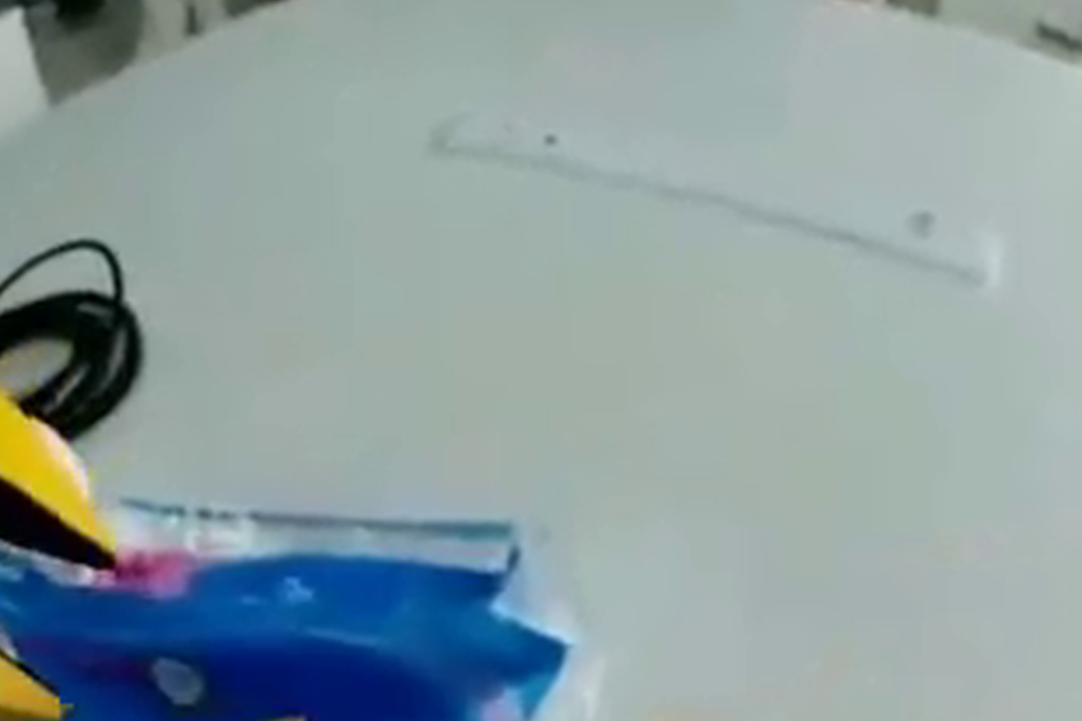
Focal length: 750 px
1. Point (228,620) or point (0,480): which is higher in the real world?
point (0,480)
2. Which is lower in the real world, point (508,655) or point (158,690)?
point (158,690)
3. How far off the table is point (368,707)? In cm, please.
2.3
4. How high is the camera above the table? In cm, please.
16.2
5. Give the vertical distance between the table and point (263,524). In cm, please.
0.0
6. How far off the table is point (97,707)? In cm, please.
1.7
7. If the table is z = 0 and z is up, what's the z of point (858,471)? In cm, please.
0.0
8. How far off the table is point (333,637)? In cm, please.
3.3
